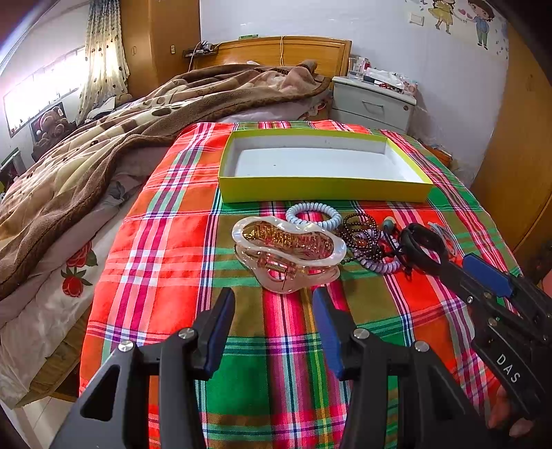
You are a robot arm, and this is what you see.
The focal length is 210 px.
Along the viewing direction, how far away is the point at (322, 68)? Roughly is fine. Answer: roughly 1.01 m
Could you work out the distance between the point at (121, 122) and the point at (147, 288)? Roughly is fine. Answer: roughly 0.87 m
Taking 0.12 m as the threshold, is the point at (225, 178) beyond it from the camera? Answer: yes
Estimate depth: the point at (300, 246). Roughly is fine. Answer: roughly 0.16 m
